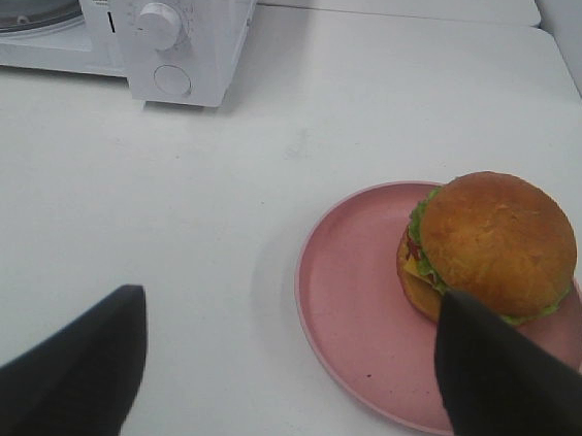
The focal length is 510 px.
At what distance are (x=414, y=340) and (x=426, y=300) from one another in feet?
0.105

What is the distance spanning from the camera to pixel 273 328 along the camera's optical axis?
0.392m

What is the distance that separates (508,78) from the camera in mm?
585

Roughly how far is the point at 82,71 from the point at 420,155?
350 mm

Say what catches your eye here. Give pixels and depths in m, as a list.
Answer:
- burger (493,236): 0.332 m
- round pink plate (354,301): 0.401 m

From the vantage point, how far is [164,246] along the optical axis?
434 millimetres

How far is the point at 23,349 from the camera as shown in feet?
1.243

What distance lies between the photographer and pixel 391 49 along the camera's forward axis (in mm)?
611

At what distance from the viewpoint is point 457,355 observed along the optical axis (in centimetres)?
11.4

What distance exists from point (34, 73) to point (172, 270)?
31.1 centimetres

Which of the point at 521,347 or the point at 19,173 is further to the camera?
the point at 19,173

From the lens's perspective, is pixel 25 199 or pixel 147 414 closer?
pixel 147 414

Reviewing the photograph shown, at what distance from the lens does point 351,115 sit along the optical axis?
1.768ft

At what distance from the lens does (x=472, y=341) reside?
0.352ft

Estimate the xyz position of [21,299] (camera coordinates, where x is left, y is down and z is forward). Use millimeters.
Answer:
(205, 62, 403)

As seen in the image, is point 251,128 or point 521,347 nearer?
point 521,347

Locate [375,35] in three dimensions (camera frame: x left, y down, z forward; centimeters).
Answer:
(-10.4, -22.7, 63.0)

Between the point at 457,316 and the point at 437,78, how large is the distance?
517 millimetres
